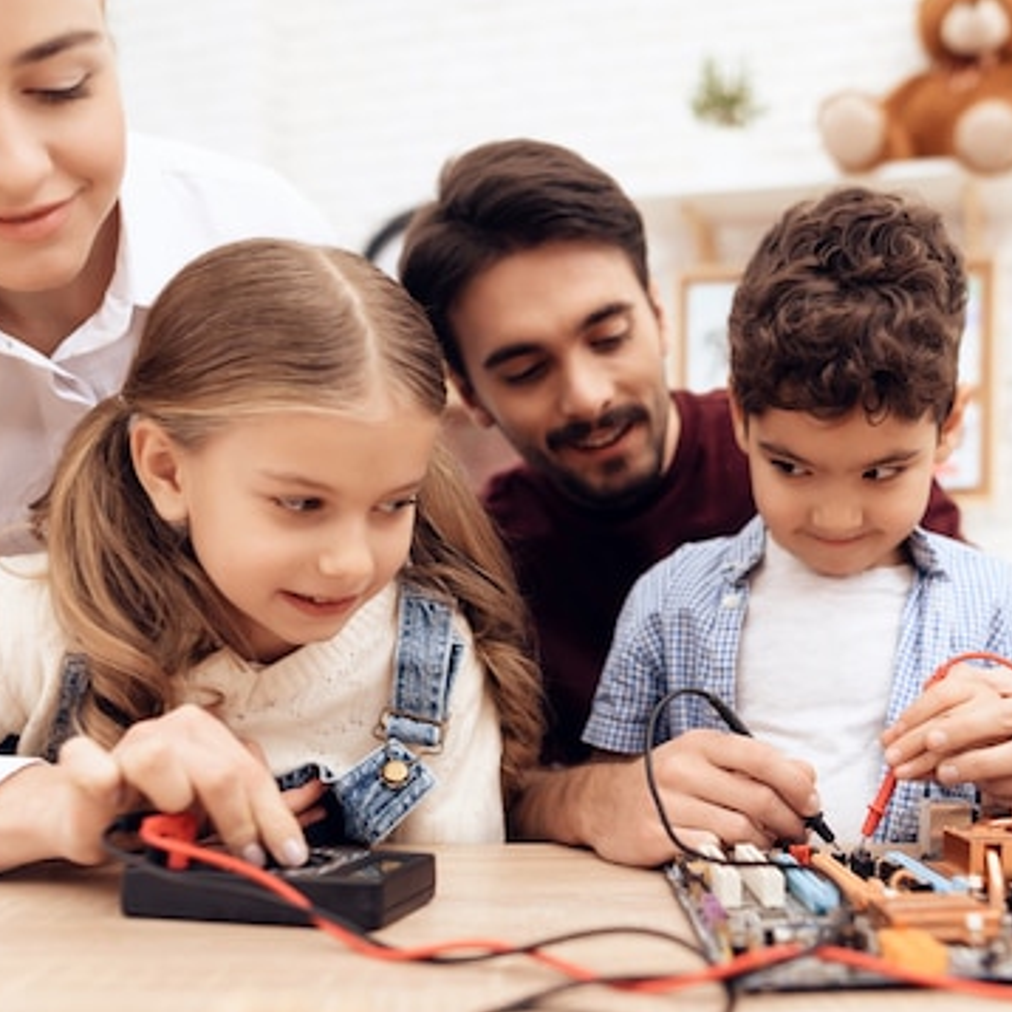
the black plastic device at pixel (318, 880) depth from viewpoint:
0.719 m
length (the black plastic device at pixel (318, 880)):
0.126 m
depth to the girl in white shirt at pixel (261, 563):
0.886 m
